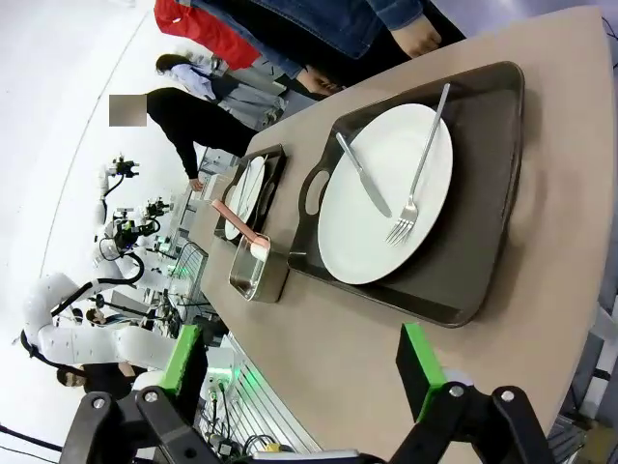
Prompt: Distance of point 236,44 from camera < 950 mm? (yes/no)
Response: no

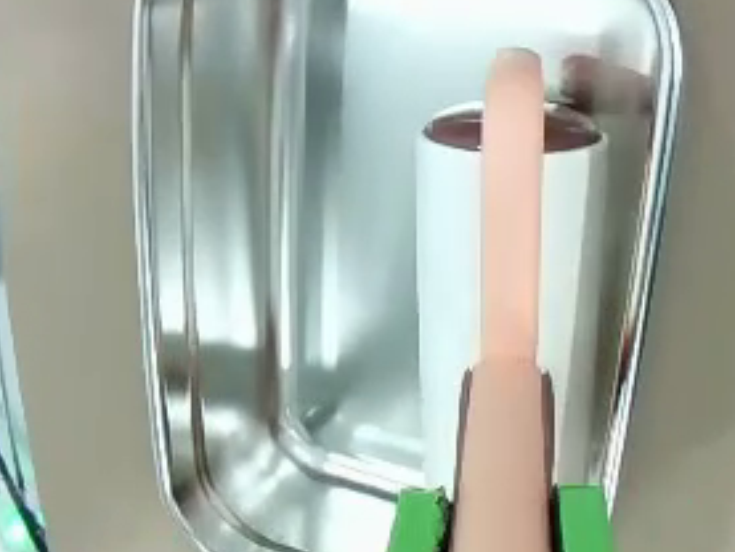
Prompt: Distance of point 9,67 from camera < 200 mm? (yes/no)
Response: no

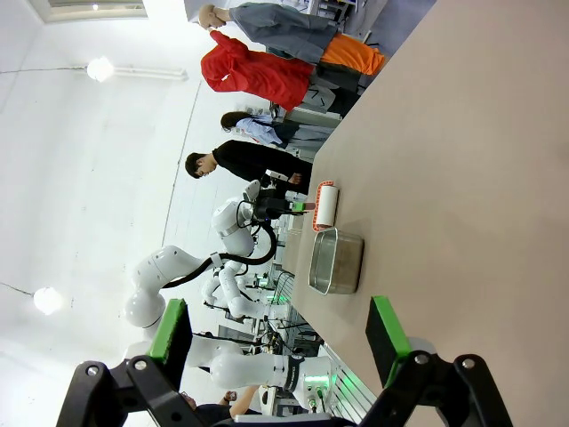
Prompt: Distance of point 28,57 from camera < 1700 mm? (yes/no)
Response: no

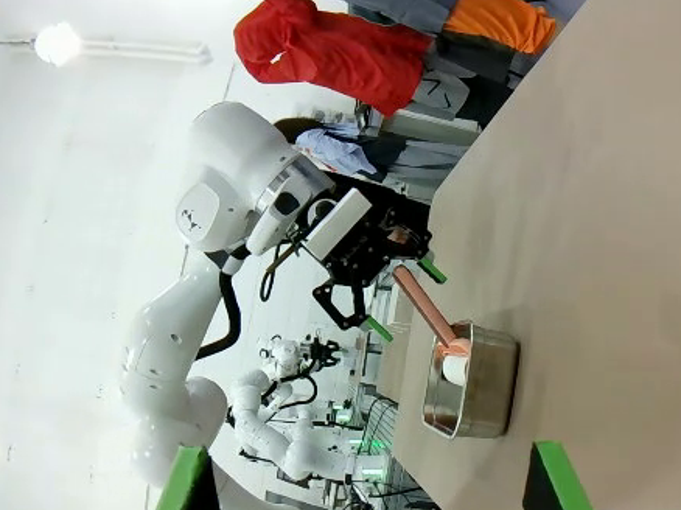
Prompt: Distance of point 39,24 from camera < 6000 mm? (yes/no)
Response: yes

